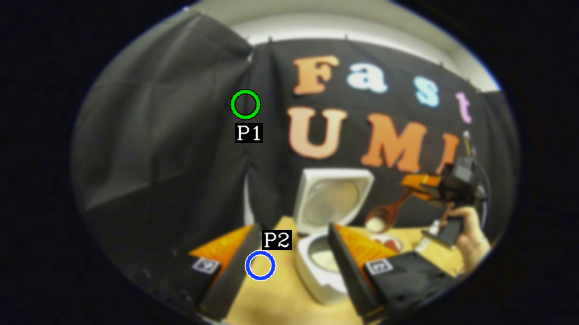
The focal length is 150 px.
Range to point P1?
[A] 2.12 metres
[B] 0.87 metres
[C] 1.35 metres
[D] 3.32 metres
B
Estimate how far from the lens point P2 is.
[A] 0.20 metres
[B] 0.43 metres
B
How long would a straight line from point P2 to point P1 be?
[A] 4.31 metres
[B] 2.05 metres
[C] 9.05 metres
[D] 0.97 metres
D
